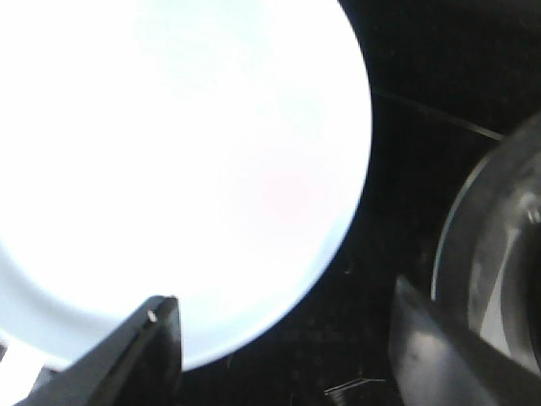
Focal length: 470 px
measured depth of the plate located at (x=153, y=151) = 20.4 centimetres
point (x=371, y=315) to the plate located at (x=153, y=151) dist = 11.3 centimetres
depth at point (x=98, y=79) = 20.9 centimetres
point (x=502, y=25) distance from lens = 19.9 centimetres
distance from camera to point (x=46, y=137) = 20.7 centimetres
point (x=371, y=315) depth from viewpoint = 18.7 centimetres
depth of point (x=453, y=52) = 20.0 centimetres
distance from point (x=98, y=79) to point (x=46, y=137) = 3.4 centimetres
